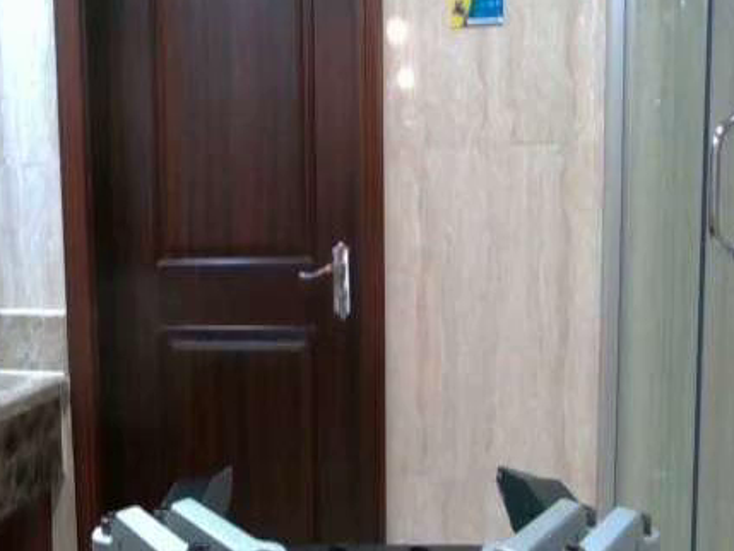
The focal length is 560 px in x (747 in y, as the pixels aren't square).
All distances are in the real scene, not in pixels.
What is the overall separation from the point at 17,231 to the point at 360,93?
36.45 inches

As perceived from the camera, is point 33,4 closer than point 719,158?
No

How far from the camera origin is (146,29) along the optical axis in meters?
1.469

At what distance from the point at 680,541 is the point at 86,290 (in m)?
1.345

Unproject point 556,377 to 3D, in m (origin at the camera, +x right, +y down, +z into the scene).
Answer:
(0.439, 0.177, 1.308)

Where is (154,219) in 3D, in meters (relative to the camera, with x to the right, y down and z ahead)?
(-0.569, -0.112, 1.476)

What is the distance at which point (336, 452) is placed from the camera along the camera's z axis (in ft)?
4.747

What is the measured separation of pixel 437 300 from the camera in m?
1.328

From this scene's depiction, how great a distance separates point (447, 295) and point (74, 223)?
3.076ft

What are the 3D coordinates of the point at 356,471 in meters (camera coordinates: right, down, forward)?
(-0.024, 0.357, 1.345)

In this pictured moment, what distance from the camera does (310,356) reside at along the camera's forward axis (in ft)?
4.744

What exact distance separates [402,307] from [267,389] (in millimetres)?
405

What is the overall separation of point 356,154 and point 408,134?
15.9cm

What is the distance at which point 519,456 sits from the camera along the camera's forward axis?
51.94 inches

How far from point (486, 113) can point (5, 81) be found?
121.4 centimetres

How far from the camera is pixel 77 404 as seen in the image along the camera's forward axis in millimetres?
1386

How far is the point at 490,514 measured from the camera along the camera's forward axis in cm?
132.3

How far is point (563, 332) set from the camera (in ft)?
4.281

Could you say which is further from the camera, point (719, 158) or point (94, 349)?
point (94, 349)

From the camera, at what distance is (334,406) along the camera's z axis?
1.444 meters
